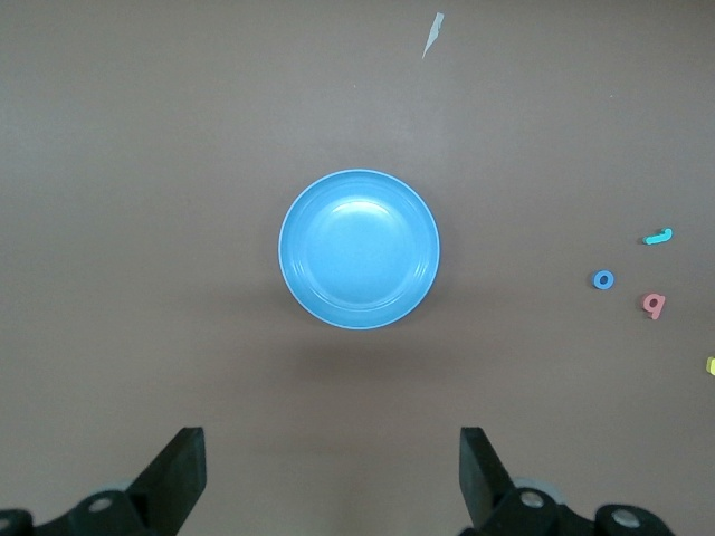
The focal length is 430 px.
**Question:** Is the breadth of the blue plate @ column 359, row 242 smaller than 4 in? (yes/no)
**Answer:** no

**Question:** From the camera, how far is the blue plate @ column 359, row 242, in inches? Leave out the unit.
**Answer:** 21.5

